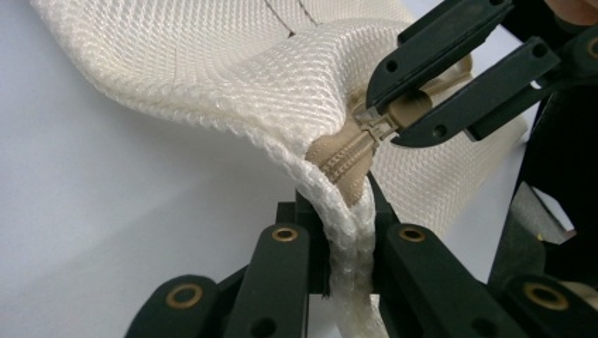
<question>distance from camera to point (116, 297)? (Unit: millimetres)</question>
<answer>Point (116, 297) sits about 110 mm away.</answer>
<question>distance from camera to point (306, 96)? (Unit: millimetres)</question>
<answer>Point (306, 96) sits about 93 mm away.</answer>
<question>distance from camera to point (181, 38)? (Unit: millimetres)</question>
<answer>Point (181, 38) sits about 158 mm away.</answer>
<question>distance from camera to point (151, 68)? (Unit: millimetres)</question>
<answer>Point (151, 68) sits about 131 mm away.</answer>
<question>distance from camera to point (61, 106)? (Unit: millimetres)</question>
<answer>Point (61, 106) sits about 137 mm away.</answer>
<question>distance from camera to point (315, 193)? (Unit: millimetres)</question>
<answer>Point (315, 193) sits about 77 mm away.</answer>
